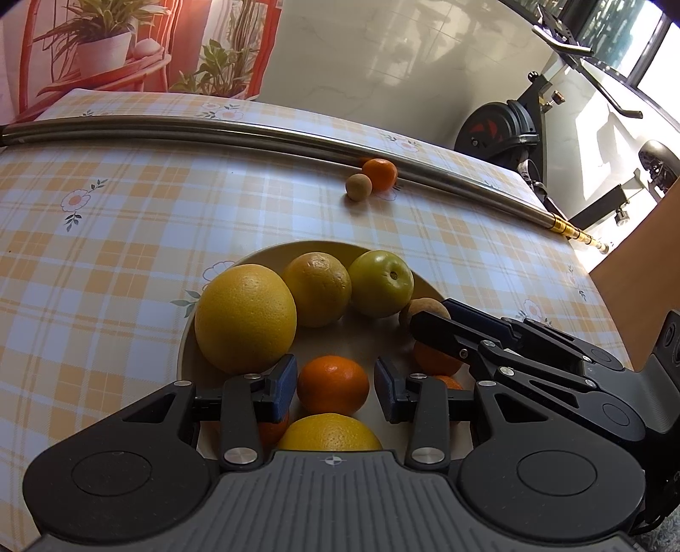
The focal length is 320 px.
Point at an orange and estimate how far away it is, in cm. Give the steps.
Location: (381, 171)
Edges: (372, 158), (389, 188)
Size in the image = √((389 - 372)² + (188 - 158)²) = 34 px
True size ≈ 3.7 cm
Depth = focal length · true size / size in the image = 320 · 3.7 / 34 = 34.8 cm
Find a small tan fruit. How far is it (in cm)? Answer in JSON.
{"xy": [357, 187], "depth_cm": 30.3}
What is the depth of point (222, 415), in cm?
7.7
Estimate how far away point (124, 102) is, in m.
0.323
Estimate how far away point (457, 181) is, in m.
0.374
